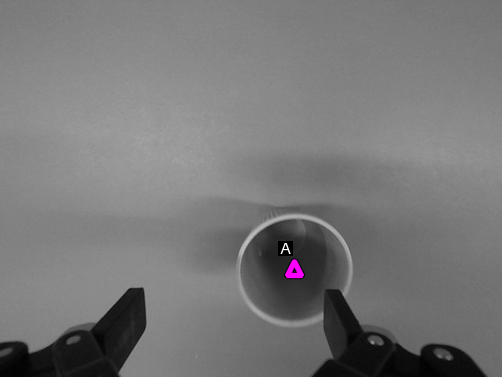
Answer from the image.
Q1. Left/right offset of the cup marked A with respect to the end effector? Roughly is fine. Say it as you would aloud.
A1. Right: five centimetres.

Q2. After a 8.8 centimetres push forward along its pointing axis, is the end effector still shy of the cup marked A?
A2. Yes.

